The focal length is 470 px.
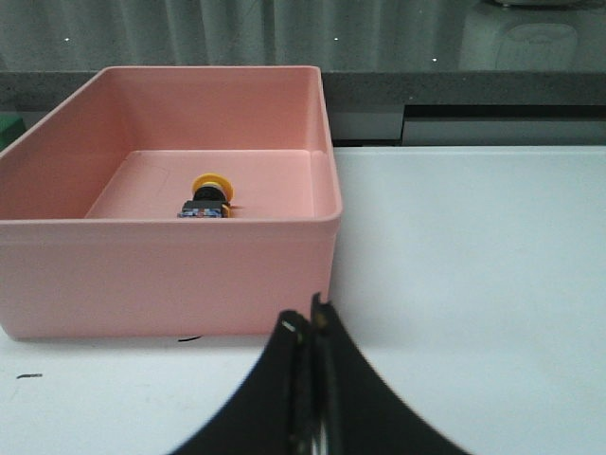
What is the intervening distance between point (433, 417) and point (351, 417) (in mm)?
233

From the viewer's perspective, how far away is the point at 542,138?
0.594 meters

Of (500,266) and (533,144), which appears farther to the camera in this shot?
(533,144)

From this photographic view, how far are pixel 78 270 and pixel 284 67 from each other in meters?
0.332

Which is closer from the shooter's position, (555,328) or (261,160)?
(555,328)

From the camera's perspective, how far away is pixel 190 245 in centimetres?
27.4

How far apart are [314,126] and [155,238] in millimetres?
289

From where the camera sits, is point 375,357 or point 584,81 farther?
point 584,81

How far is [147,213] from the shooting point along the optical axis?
45.6cm

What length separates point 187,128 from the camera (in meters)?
0.558

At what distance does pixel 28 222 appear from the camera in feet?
0.865

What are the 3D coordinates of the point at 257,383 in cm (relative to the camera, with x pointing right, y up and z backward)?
(-0.7, -2.9, -8.0)

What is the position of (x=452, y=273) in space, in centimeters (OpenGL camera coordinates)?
(12.5, -4.7, -38.4)

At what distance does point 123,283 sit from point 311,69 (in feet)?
1.100

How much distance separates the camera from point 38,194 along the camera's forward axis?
37.6 cm

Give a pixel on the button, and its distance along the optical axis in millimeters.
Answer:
[209,198], 423 millimeters

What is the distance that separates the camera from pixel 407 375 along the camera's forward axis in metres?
0.299

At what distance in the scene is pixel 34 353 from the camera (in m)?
0.315
